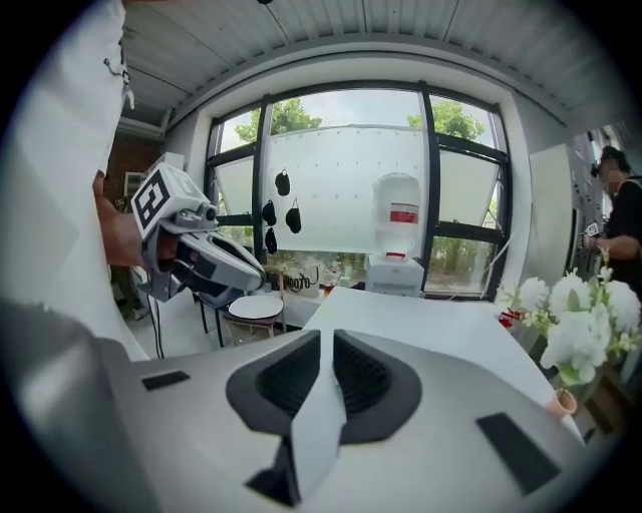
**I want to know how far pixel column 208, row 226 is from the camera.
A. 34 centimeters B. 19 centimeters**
B

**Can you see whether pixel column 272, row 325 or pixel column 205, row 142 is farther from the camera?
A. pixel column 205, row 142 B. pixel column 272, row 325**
A

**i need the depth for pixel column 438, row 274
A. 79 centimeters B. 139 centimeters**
B

